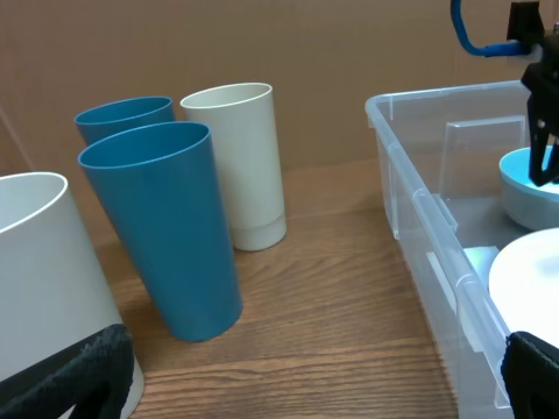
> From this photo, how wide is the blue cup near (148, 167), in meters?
0.074
